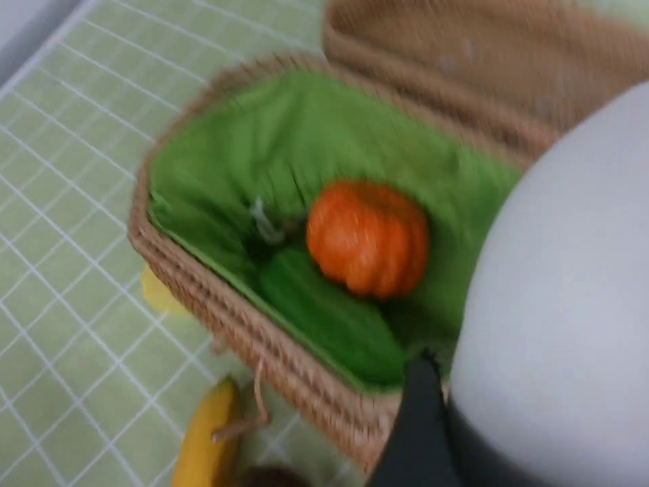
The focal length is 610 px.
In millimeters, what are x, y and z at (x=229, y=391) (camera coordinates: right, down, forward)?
(-64, 100, 416)

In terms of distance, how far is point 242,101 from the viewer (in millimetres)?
440

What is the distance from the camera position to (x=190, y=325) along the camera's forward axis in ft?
1.615

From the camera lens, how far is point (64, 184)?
62.9 centimetres

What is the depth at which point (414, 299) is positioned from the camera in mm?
415

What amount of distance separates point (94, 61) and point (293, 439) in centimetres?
50.4

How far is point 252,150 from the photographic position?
46.3cm

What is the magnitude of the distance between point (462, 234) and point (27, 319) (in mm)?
401

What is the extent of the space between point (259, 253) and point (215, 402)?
0.373 feet

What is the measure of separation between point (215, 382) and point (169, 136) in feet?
0.595

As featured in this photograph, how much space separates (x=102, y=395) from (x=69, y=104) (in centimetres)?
34.8

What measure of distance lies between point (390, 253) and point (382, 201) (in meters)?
0.040

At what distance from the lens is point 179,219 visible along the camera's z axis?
0.422 metres

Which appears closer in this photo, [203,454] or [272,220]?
[203,454]

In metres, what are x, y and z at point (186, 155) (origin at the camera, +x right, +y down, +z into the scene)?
(-0.097, -0.062, 0.440)

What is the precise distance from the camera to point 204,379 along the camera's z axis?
464mm

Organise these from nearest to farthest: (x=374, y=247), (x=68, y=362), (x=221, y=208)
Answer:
(x=374, y=247), (x=221, y=208), (x=68, y=362)

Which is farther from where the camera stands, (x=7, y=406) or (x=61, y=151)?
(x=61, y=151)

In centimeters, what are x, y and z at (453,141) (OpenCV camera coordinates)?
(8.3, -6.6, 39.1)

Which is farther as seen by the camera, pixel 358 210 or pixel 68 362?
pixel 68 362

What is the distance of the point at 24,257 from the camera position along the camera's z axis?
1.983 ft

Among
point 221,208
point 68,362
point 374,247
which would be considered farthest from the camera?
point 68,362

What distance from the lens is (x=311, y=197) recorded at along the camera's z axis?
474mm
